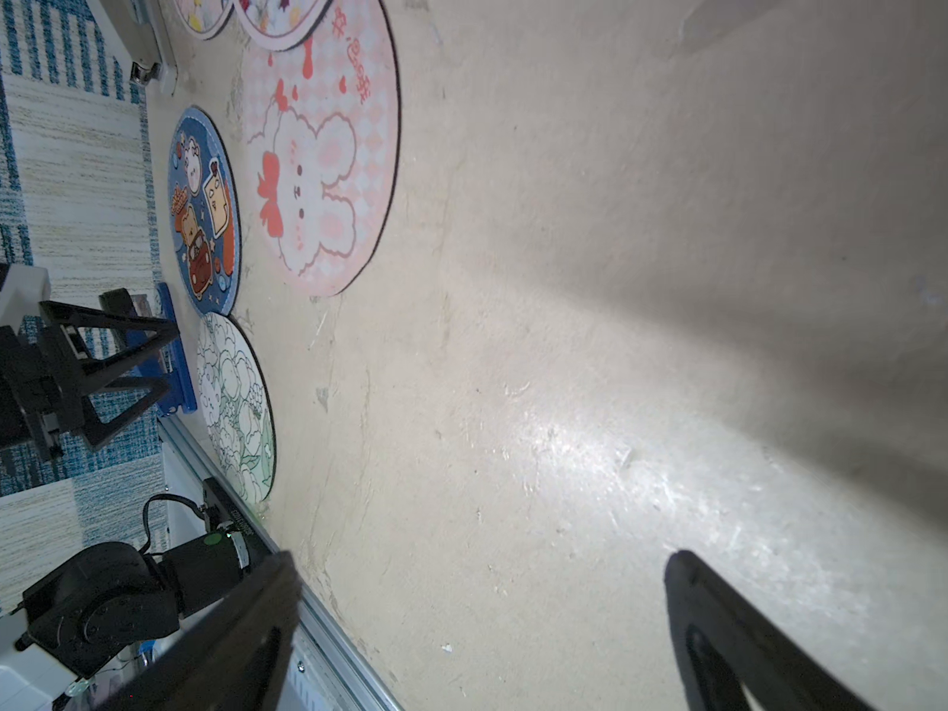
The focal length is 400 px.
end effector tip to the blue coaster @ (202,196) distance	41.9 centimeters
